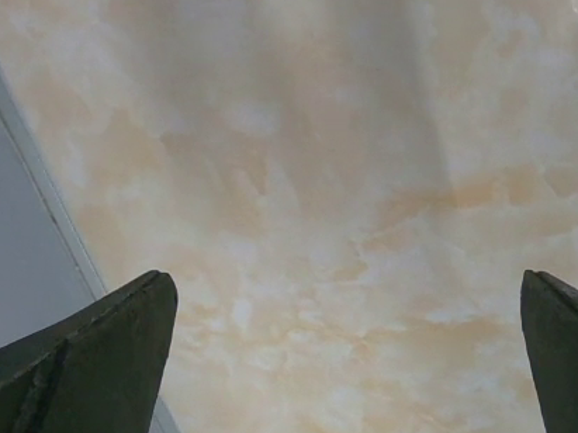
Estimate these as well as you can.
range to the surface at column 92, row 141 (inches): 9
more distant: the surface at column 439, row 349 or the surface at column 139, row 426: surface at column 439, row 349
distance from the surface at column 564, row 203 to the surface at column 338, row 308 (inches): 3
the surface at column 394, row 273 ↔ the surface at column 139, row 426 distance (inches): 4
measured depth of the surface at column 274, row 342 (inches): 9
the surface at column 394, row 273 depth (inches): 8
